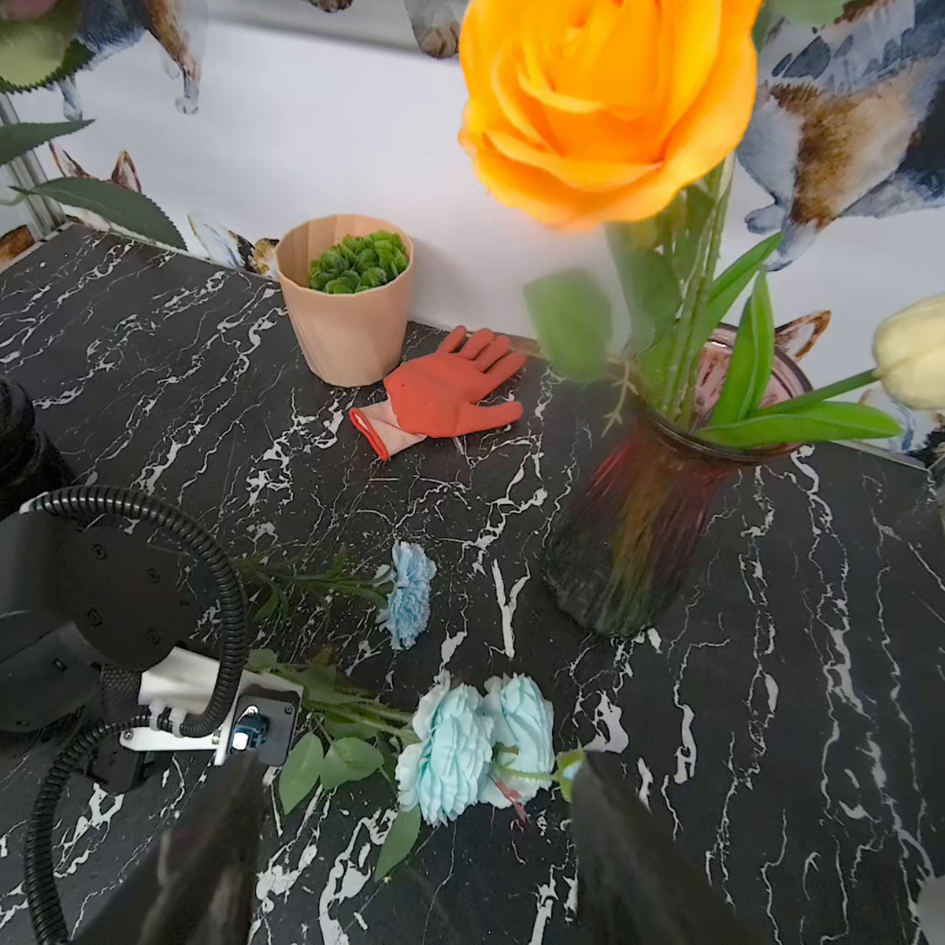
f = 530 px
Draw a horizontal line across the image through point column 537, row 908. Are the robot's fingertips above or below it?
above
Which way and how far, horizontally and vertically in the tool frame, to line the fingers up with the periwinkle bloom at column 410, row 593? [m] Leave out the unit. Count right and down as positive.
[-0.009, 0.157]
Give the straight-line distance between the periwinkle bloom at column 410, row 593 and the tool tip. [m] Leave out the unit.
0.296
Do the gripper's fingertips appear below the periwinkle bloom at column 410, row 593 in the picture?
yes
